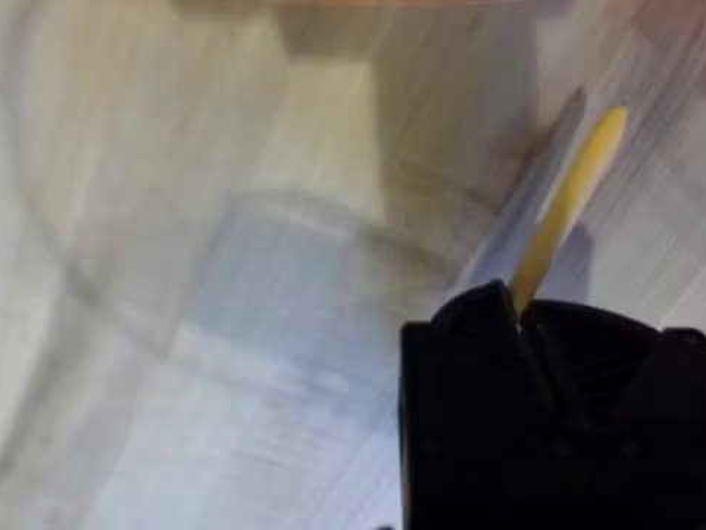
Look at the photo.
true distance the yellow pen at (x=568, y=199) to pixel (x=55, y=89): 7.1 inches.
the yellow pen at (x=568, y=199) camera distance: 6.8 inches.
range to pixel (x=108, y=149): 8.0 inches.
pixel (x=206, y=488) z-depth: 10.3 inches.
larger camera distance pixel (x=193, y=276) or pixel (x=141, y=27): Pixel (x=193, y=276).
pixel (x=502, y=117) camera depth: 7.8 inches.
